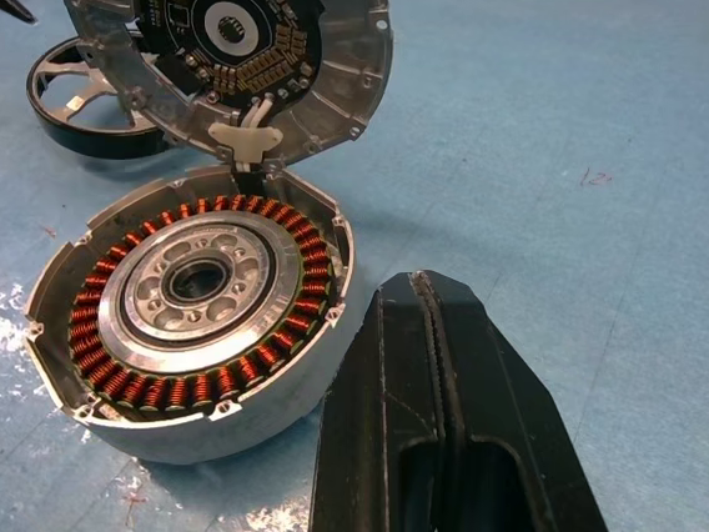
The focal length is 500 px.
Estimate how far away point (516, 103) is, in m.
0.251
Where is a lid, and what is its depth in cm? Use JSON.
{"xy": [266, 26], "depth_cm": 14.7}
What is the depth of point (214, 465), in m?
0.146
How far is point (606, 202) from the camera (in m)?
0.197
